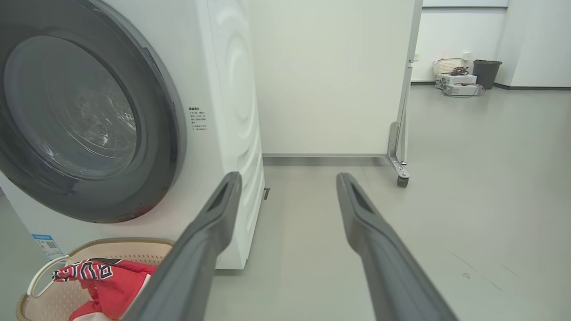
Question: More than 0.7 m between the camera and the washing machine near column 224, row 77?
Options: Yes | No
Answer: No

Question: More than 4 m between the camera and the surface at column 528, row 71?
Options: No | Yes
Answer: No

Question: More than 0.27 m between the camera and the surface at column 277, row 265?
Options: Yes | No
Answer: Yes

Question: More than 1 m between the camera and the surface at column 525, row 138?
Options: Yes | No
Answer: Yes

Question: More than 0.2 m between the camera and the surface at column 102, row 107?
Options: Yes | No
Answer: Yes

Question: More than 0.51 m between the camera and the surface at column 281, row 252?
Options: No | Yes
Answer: Yes

